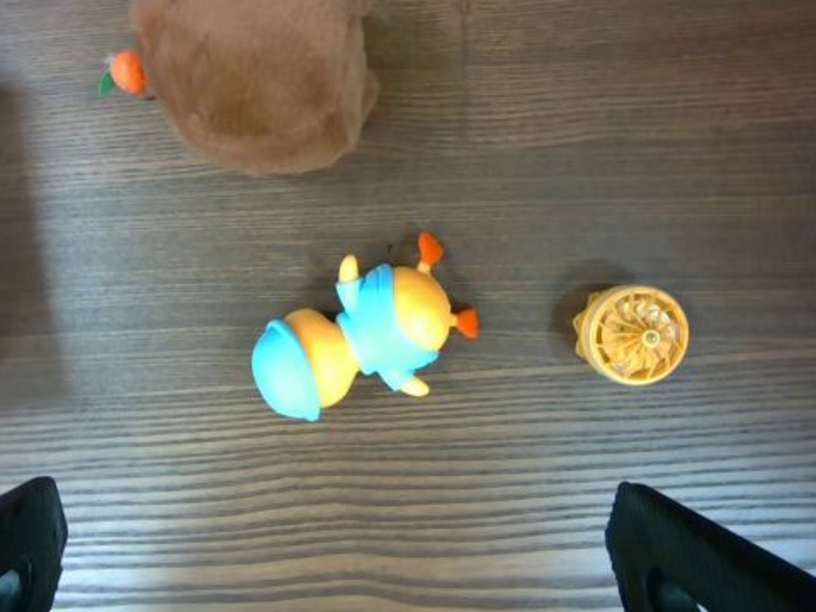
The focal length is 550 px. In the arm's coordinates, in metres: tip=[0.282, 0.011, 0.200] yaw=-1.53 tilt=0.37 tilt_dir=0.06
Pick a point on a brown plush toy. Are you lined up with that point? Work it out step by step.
Brown plush toy: pixel (264, 85)
Spot straight below the gripper: (343, 355)
Error right in the picture ≈ -0.031 m
Error up in the picture ≈ 0.112 m
Picture right, in the arm's axes = (cos(yaw), sin(yaw)) = (cos(-1.53), sin(-1.53)) = (0.041, -0.999)
Picture up, in the arm's axes = (-sin(yaw), cos(yaw)) = (0.999, 0.041)
Move = error right × picture right + error up × picture up = -0.031 × (0.041, -0.999) + 0.112 × (0.999, 0.041) = (0.111, 0.036) m
Target = tip + move = (0.282, 0.011) + (0.111, 0.036) = (0.393, 0.047) m
Distance to move = √(0.111² + 0.036²) = 0.117 m
Lined up (within 0.02 m)? 0.117 ≥ 0.02, so no
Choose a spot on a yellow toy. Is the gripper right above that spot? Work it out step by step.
Yellow toy: pixel (629, 323)
Spot straight below the gripper: (343, 355)
Error right in the picture ≈ 0.144 m
Error up in the picture ≈ 0.016 m
Picture right, in the arm's axes = (cos(yaw), sin(yaw)) = (cos(-1.53), sin(-1.53)) = (0.041, -0.999)
Picture up, in the arm's axes = (-sin(yaw), cos(yaw)) = (0.999, 0.041)
Move = error right × picture right + error up × picture up = 0.144 × (0.041, -0.999) + 0.016 × (0.999, 0.041) = (0.022, -0.143) m
Target = tip + move = (0.282, 0.011) + (0.022, -0.143) = (0.304, -0.132) m
Distance to move = √(0.022² + (-0.143)²) = 0.145 m
Lined up (within 0.02 m)? 0.145 ≥ 0.02, so no
